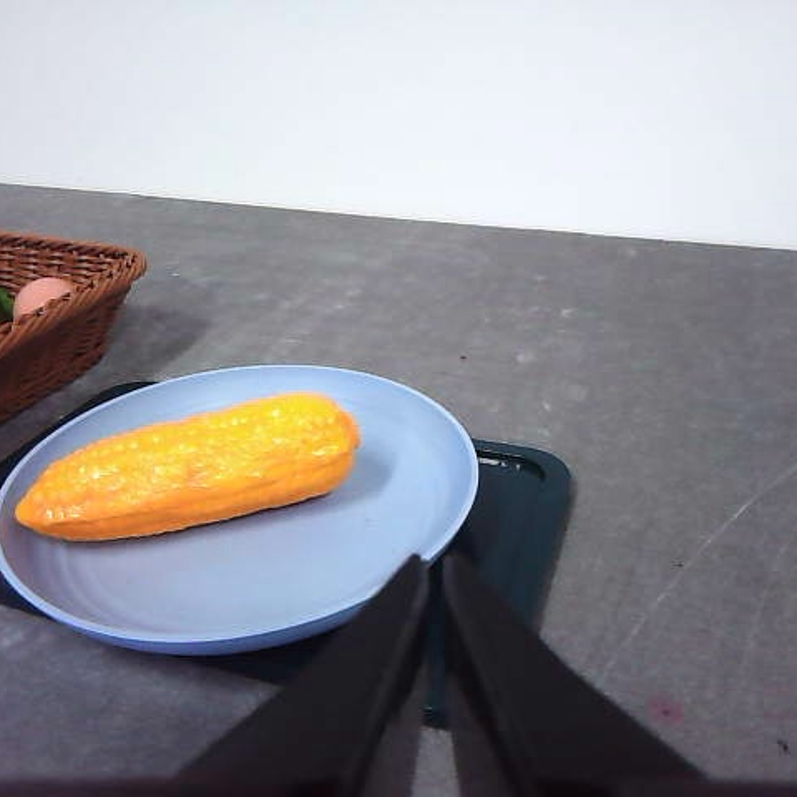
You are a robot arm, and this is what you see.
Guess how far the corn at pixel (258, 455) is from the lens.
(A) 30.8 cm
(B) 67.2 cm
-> A
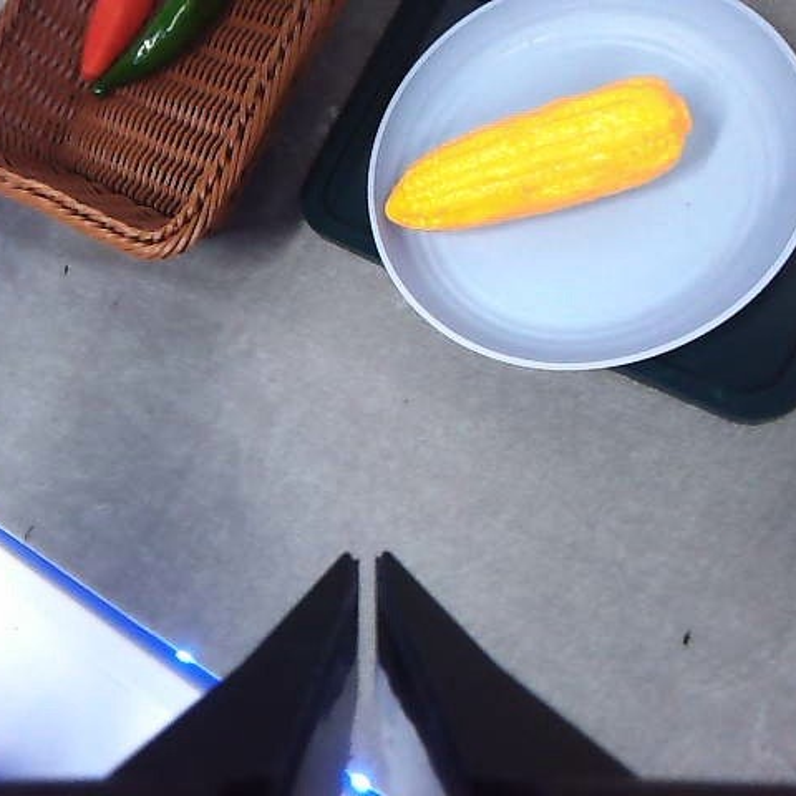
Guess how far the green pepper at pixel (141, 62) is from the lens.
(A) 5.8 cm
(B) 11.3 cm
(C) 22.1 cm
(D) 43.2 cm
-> D
